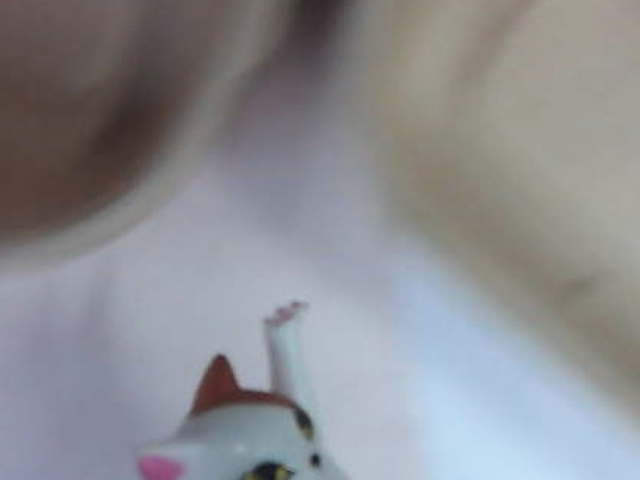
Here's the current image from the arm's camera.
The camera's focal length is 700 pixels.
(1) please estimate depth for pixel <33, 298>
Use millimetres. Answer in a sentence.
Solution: Seen from the camera, pixel <33, 298> lies at a depth of 177 millimetres.
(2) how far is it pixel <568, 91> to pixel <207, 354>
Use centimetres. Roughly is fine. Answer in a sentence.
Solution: Between pixel <568, 91> and pixel <207, 354>, the distance is 11 centimetres.
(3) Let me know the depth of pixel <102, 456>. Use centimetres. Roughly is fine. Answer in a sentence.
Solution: From where the picture was taken, pixel <102, 456> is about 18 centimetres away.
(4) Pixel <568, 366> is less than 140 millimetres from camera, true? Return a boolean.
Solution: False
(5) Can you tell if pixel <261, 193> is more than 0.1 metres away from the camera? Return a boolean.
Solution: True
